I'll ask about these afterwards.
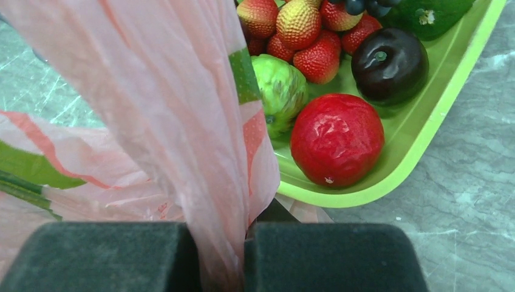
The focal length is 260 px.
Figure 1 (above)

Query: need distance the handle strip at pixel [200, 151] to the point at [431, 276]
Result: About 0.241 m.
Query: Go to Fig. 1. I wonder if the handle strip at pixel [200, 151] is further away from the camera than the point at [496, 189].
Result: No.
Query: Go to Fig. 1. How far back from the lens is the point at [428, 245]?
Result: About 0.223 m.
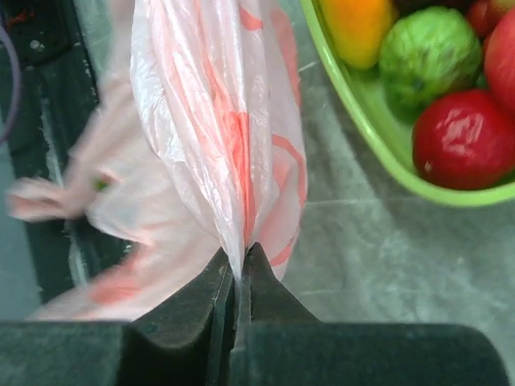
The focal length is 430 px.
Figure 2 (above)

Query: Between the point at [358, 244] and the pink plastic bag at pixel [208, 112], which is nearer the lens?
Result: The pink plastic bag at pixel [208, 112].
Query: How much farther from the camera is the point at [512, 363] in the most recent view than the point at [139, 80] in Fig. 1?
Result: 0.248 m.
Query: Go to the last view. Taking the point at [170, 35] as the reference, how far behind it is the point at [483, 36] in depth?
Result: About 0.168 m.
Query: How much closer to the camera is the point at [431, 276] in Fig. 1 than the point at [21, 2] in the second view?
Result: 0.262 m.
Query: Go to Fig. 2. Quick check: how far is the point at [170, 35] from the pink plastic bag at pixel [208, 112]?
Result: About 0.033 m.
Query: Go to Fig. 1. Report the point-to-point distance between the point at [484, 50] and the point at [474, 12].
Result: About 0.071 m.
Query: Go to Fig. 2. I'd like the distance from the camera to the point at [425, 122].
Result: About 0.301 m.
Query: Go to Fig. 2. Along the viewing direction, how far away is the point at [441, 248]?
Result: About 0.336 m.
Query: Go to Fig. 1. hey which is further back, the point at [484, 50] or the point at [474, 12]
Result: The point at [484, 50].
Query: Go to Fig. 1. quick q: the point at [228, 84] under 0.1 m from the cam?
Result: Yes.
